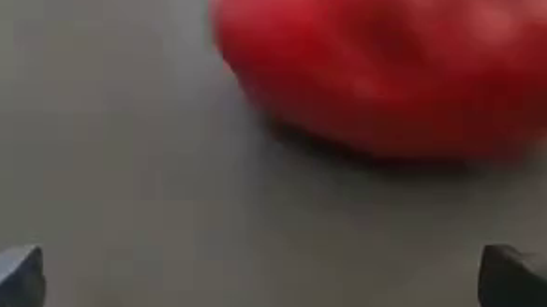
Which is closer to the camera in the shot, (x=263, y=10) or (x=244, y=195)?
(x=263, y=10)

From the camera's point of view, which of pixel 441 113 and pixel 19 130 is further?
pixel 19 130

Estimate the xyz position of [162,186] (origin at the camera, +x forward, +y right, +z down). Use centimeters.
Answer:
(14.5, -2.7, 0.8)

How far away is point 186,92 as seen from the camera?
0.16 metres

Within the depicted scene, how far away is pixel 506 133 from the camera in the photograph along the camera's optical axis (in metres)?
0.12

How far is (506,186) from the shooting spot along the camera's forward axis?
0.475 feet

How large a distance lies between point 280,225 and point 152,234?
3.0 cm

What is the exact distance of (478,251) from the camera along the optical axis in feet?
0.45

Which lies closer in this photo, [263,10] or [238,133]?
[263,10]

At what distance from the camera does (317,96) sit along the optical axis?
11.7cm

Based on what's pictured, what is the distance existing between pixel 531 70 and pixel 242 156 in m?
0.07

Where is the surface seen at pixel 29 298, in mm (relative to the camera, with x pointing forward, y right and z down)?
(95, -40, 24)

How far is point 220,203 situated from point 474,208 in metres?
0.06

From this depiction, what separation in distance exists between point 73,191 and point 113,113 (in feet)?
0.08

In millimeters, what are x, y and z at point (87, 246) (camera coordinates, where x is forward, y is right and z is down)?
(138, -44, 22)

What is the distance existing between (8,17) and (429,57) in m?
0.12

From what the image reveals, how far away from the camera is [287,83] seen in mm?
118

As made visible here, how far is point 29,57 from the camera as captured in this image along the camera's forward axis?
0.16 meters

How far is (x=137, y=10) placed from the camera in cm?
17.1

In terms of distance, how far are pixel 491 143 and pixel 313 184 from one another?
4.2 centimetres

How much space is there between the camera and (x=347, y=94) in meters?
0.11
